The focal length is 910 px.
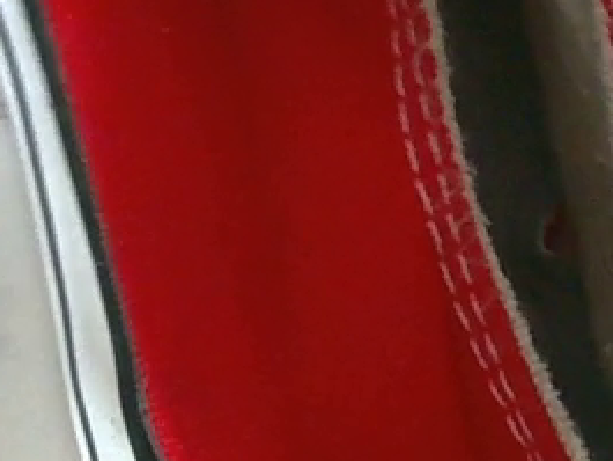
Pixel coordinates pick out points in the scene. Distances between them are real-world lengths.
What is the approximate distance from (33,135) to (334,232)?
0.046 m

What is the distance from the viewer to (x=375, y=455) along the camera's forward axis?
0.096 meters

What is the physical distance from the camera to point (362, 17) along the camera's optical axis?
101 millimetres

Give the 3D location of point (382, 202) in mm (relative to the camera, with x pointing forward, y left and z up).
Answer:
(99, -8, 3)

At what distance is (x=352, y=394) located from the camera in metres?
0.098

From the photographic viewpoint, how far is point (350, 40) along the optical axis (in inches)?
3.99

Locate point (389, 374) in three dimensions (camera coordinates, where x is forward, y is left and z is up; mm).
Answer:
(97, -9, -16)

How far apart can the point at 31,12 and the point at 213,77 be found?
2.8 cm

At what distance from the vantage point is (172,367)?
0.338 feet

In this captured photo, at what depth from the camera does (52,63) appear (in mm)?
116

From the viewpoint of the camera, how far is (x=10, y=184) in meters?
0.120

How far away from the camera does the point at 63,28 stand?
111 millimetres

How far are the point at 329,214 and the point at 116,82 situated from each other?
0.098ft

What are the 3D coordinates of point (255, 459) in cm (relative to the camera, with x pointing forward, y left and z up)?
(9.9, 0.6, -2.6)

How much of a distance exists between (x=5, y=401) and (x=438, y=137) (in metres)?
0.064

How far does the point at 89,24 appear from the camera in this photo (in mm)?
109
